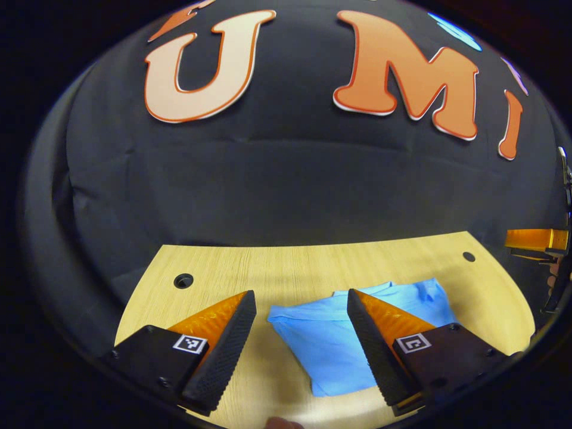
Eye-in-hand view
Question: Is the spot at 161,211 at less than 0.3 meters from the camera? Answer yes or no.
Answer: no

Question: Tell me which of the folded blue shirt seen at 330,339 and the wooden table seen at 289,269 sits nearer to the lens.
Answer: the folded blue shirt

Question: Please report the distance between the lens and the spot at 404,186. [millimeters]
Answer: 374 millimeters

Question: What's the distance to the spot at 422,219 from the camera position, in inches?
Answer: 17.8 inches

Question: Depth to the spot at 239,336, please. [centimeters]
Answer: 9.5 centimeters

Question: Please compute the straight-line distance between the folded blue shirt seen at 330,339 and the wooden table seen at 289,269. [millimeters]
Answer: 223 millimeters

